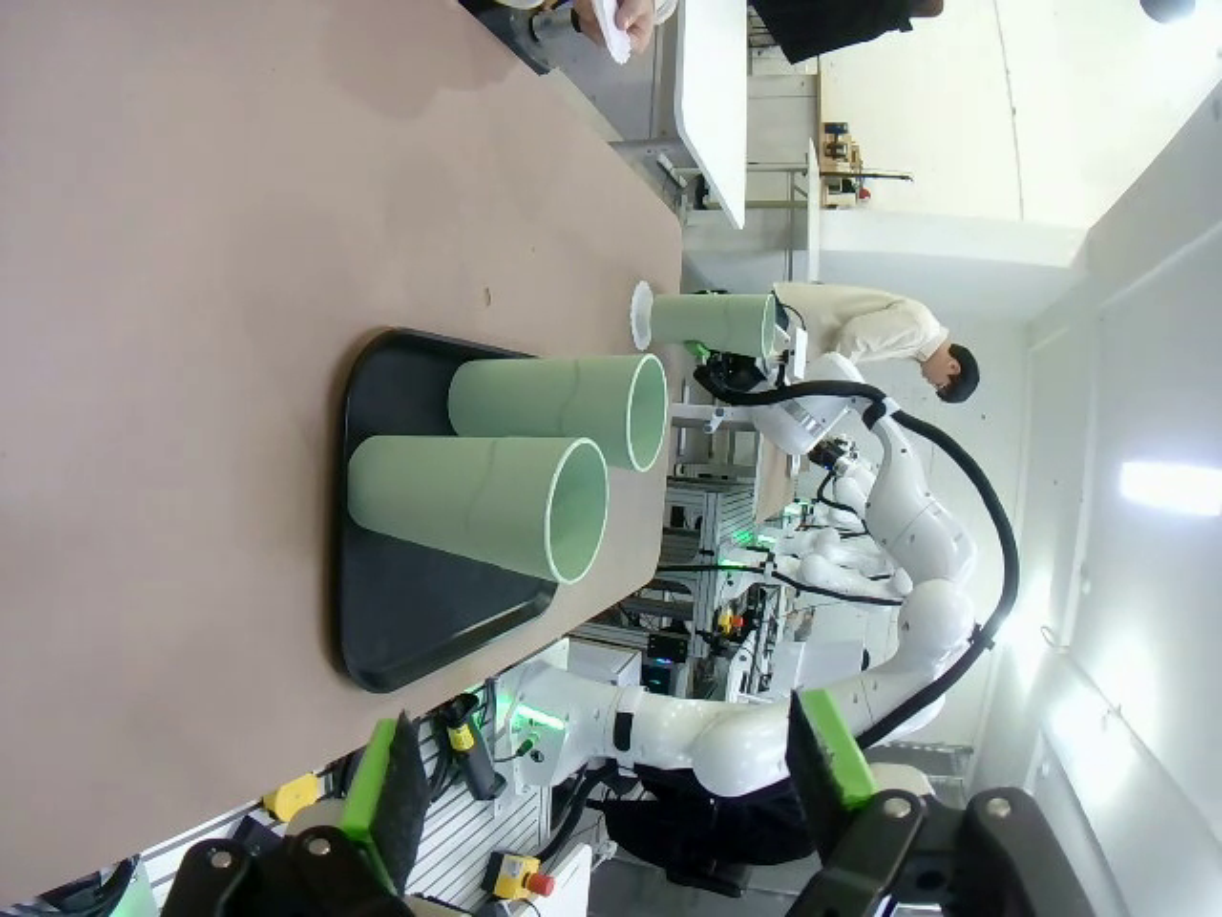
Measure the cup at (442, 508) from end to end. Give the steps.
True size ≈ 17.0 cm
Opposite edges: (347, 507), (605, 511)
Size in the image = sqrt((605 - 347)^2 + (511 - 507)^2) = 258 px
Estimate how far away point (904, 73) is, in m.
3.725
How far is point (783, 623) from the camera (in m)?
3.223
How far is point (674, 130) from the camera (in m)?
1.169
